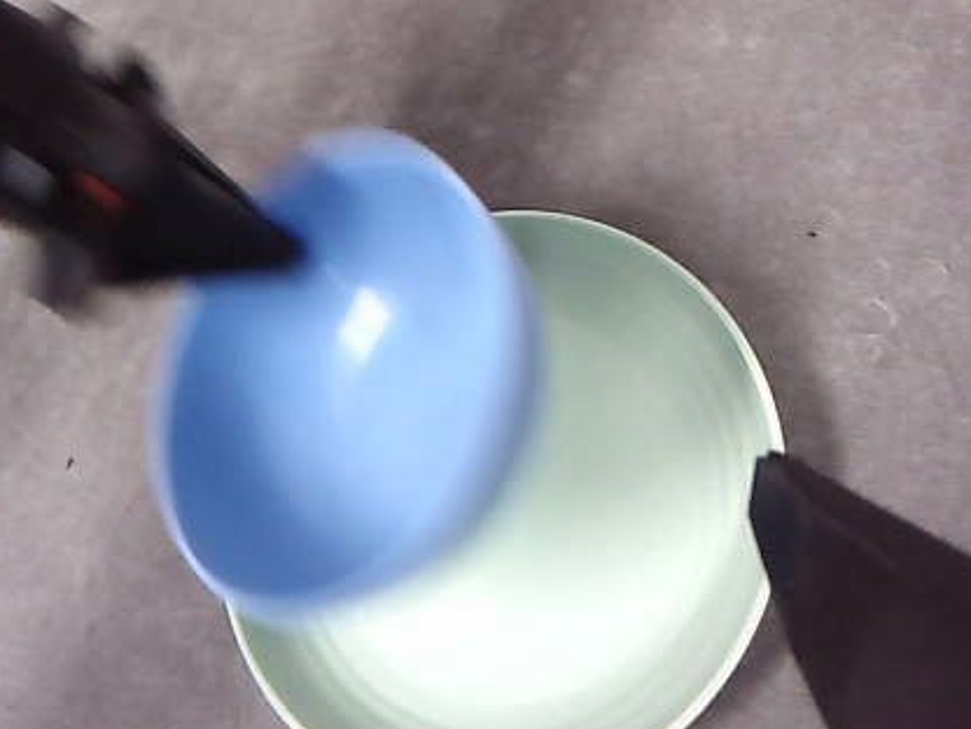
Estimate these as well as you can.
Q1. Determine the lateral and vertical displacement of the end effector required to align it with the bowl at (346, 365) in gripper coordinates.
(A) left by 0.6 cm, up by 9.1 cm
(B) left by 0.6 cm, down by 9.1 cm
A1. B

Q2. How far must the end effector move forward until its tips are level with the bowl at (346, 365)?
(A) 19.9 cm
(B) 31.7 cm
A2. A

